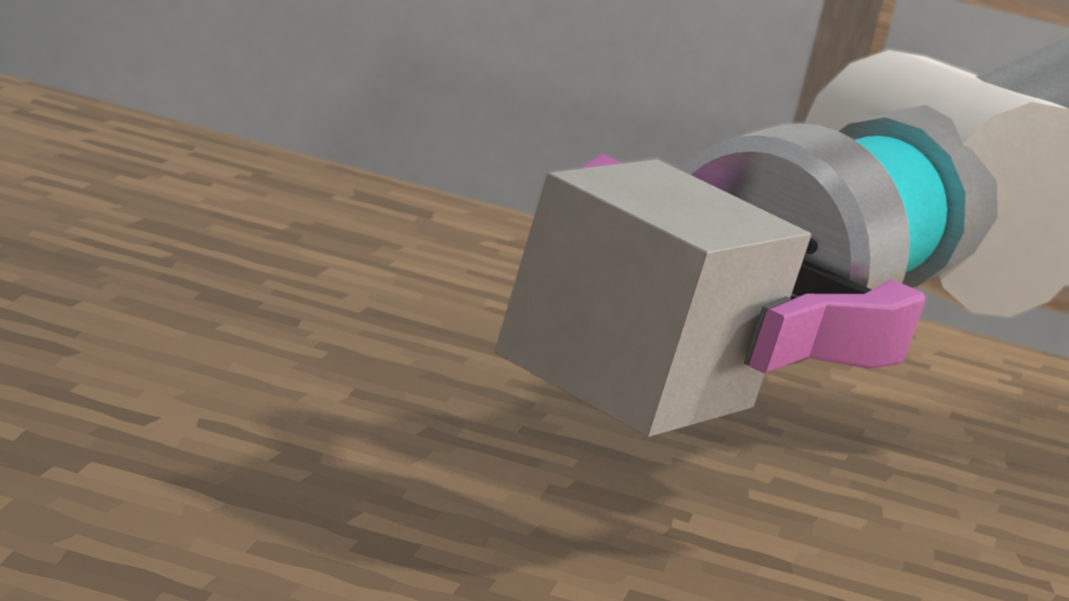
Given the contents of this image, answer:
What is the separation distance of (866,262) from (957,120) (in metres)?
0.145

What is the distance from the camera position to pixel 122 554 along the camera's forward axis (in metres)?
0.684

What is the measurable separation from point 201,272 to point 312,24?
3.324m

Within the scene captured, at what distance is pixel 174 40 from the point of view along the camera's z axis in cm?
429.5

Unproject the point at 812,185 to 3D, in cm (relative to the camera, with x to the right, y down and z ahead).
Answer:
(8.7, -3.6, 81.2)

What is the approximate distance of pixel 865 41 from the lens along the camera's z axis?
243.7cm

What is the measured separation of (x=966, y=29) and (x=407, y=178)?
3.208 ft

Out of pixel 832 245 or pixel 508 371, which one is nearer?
pixel 832 245

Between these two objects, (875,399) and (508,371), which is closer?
(508,371)

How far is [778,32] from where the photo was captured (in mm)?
4360

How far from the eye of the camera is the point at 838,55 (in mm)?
2543

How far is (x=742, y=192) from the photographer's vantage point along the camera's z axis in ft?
2.704

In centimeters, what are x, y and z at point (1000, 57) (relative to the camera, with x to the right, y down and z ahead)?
(79.2, -41.3, 439.6)

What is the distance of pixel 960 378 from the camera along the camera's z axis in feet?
3.810

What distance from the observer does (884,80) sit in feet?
3.221

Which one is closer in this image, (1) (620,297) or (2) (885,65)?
(1) (620,297)

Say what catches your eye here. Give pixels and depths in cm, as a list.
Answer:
- block (647,293): 72.8 cm

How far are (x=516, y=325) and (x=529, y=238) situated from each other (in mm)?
26
